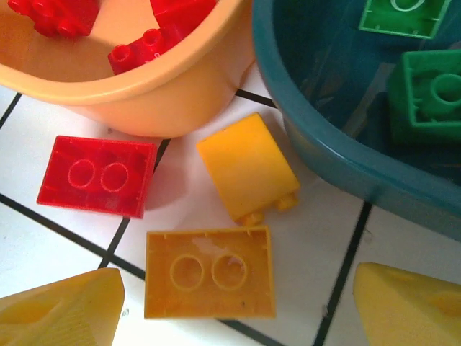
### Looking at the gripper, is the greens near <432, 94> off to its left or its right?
right

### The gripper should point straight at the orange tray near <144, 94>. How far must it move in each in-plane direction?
left by 2.9 centimetres, then up by 5.6 centimetres

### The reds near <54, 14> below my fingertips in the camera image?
no

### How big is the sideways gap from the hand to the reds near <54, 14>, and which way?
left by 9.6 centimetres

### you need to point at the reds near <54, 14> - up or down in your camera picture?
up

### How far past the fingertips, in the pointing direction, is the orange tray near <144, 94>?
2.1 centimetres

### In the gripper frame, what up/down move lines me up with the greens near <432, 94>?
up by 5.3 centimetres

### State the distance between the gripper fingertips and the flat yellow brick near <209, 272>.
1.7 centimetres

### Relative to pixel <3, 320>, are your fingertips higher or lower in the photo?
higher

